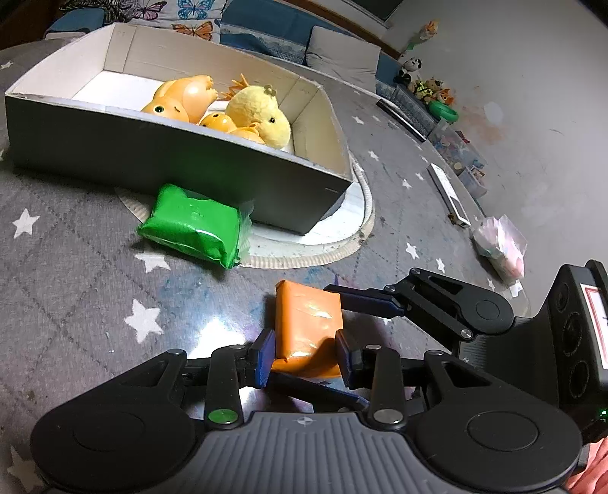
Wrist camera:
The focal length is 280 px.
is the camera less than 130 centimetres away from the spot at pixel x=440, y=53
(Y/N) N
Guess how far the spot at pixel x=192, y=319 is from the lens. (in centimeters) Round it. Just the number. 16
What's the distance between the spot at pixel x=504, y=323 and the spot at pixel x=420, y=293 (centimeters)? Round it. Just the number. 7
Of the spot at pixel x=146, y=182 and the spot at pixel x=386, y=181, which one is farther from the camera? spot at pixel x=386, y=181
What distance separates the spot at pixel x=156, y=110 from the camera (centimeters)? Round it. Just the number. 17
Which object, the spot at pixel x=504, y=323 or the spot at pixel x=420, y=293, has more distance to the camera? spot at pixel x=420, y=293
